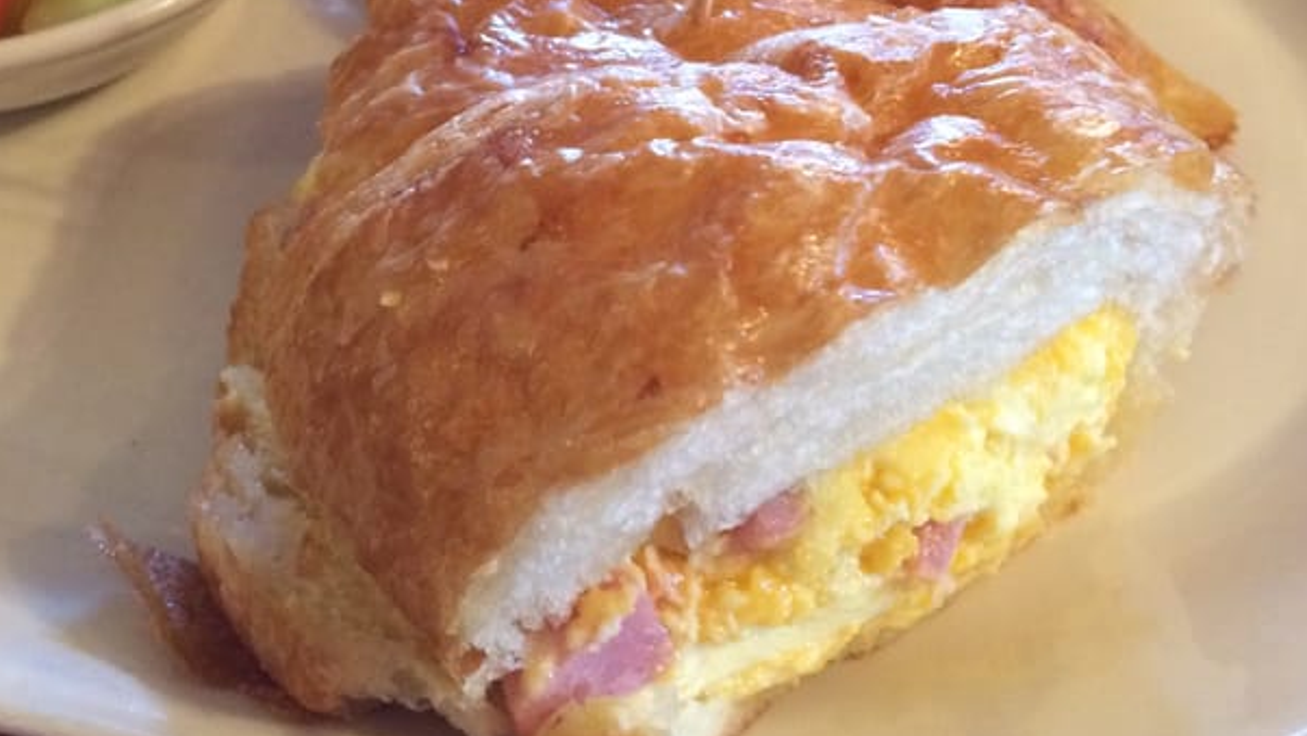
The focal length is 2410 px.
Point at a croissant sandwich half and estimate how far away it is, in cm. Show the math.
Pixel: (680, 337)
Edges: (202, 563), (1149, 103)
Apparent span = √((1149 − 202)² + (563 − 103)²) = 1053 px
Physical span ≈ 11.3 cm
Depth = focal length × physical span ÷ apparent span = 2410 × 11.3 ÷ 1053 = 25.9 cm
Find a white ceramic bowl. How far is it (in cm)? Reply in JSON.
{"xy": [42, 51], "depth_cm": 31.5}
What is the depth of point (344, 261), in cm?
26.5
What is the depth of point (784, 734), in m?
0.263
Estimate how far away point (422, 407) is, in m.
0.250
